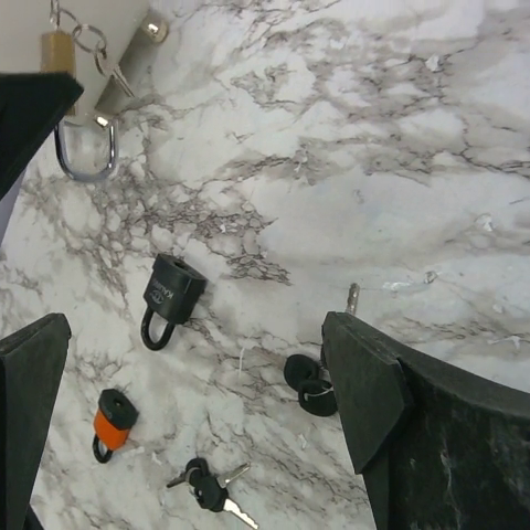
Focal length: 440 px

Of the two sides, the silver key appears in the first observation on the left.
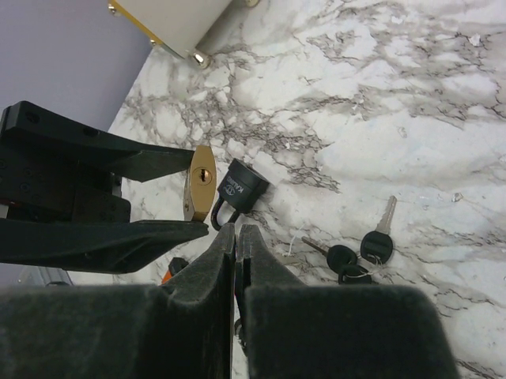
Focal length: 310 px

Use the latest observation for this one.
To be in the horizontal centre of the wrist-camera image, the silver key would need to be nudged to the left.
